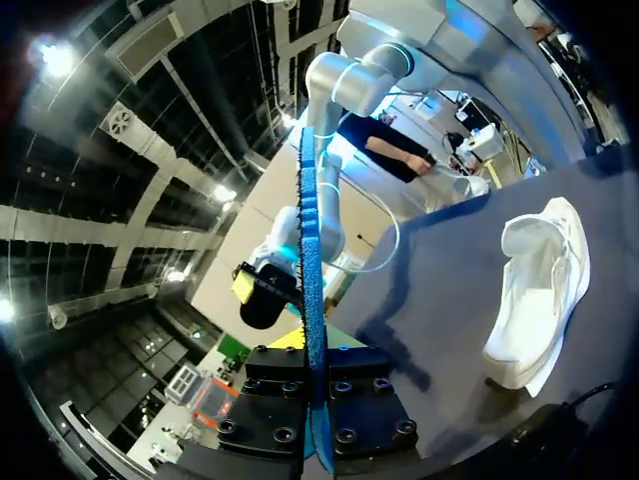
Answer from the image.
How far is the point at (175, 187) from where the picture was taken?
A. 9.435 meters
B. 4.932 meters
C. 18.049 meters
B.
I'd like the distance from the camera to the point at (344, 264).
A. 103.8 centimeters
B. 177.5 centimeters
B.
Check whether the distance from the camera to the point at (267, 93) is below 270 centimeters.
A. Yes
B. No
B.
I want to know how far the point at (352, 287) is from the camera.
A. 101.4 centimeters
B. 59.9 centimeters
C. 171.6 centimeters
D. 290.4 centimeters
A.
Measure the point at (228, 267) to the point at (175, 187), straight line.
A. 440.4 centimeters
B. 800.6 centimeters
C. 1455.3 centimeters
A.
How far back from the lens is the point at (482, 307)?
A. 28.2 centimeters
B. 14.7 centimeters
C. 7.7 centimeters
A.
